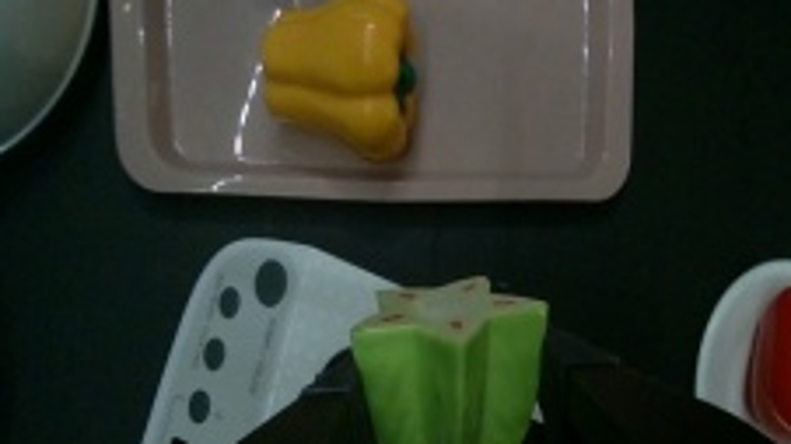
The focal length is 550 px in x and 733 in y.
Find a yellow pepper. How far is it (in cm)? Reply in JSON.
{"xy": [344, 64], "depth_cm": 20.7}
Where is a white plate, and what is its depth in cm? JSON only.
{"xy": [726, 351], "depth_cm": 25.5}
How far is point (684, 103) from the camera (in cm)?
27.6
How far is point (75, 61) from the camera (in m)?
0.229
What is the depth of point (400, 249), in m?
0.249
